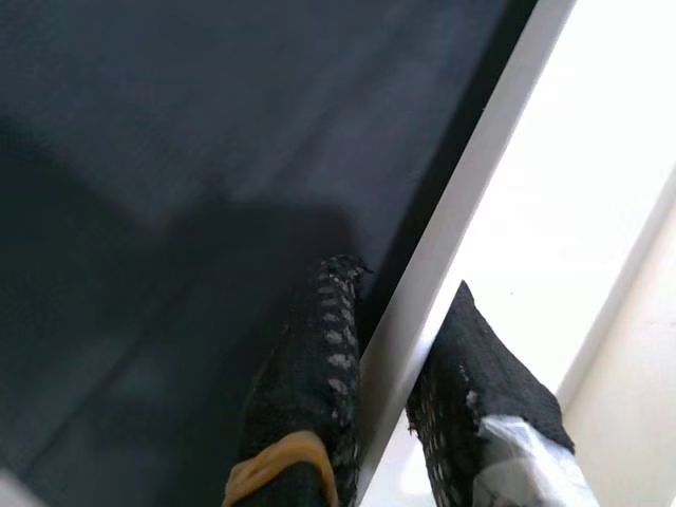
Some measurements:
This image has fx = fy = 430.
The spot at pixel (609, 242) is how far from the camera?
13.3 centimetres
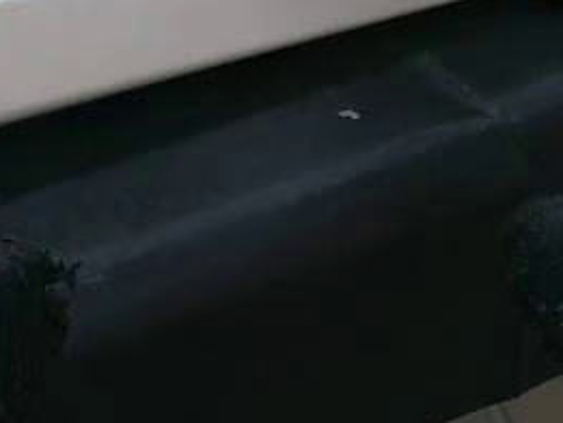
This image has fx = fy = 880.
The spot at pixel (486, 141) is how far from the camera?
22.9 centimetres
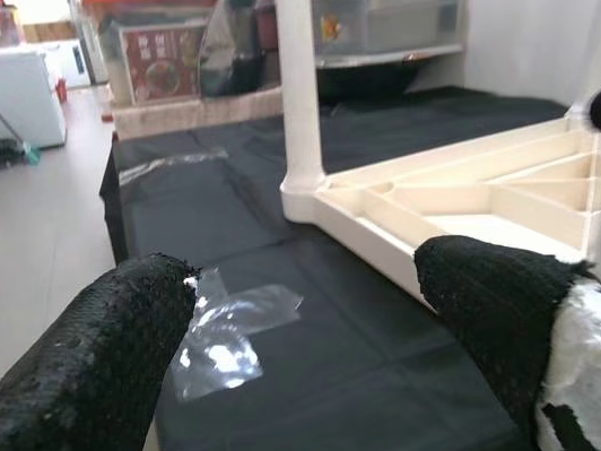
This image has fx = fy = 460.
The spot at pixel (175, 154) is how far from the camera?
76.8 centimetres
